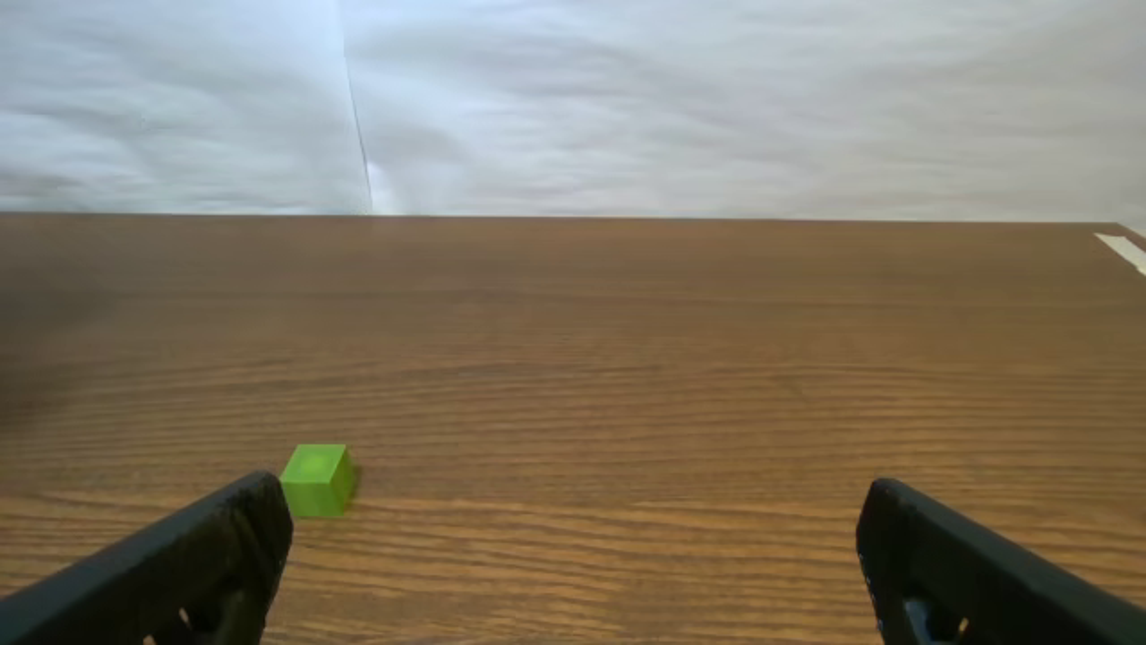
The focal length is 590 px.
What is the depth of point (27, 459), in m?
0.338
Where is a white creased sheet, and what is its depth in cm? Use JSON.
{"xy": [176, 110], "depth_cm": 58.4}
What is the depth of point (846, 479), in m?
0.322
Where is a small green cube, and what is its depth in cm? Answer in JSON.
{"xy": [316, 477], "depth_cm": 28.8}
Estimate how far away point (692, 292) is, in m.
0.497
